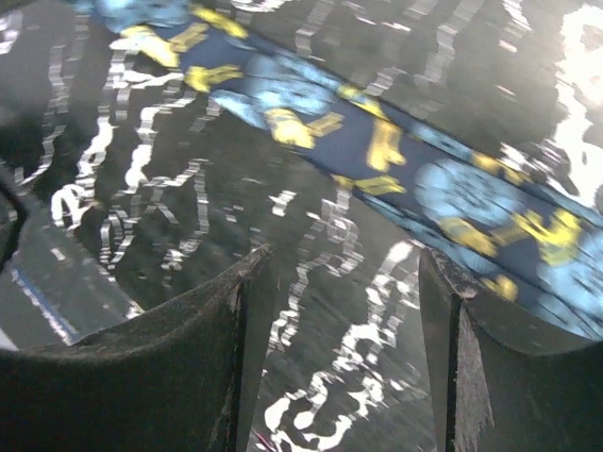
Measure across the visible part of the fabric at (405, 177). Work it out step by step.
True span ~ 4.7 cm
Edge pixels: (385, 217), (431, 127)
Apparent span = sqrt((431 - 385)**2 + (217 - 127)**2) = 101 px
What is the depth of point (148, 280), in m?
0.294
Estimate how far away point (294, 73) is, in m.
0.222
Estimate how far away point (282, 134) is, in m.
0.220
